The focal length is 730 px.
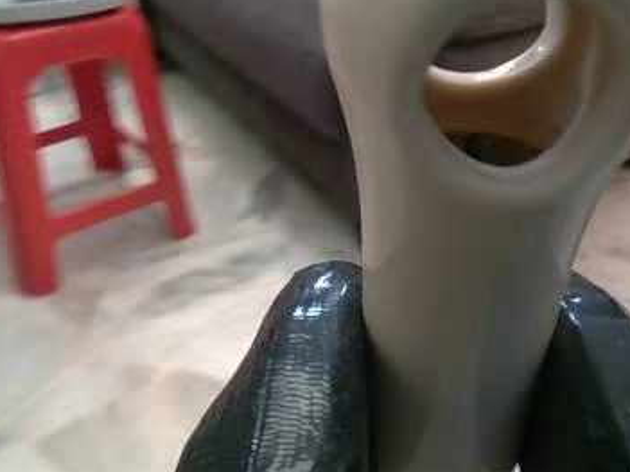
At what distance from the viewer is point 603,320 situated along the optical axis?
7.6 cm

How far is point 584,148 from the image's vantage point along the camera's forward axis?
6.2cm

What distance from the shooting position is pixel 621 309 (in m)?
0.079

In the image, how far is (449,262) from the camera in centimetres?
6.6

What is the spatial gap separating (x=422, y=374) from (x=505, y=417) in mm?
13

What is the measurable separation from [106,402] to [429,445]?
3.422 ft

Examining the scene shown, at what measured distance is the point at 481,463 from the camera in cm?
8.4

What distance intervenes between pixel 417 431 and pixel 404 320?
0.050 ft

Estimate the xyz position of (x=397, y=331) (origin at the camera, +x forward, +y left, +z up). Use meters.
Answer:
(0.073, -0.008, -0.010)

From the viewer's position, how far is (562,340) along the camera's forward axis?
0.251 feet

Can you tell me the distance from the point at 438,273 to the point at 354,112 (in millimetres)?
17

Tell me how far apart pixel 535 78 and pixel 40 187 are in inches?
46.95

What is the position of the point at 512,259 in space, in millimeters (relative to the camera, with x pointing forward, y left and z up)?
(65, -18, -2)

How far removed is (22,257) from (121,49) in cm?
36.7

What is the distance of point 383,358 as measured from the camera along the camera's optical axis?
0.076 m

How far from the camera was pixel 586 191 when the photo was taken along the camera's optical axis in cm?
6.4

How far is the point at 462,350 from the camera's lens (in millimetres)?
71

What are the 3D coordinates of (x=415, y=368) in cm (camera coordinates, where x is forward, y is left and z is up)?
(7.4, -1.0, -1.4)
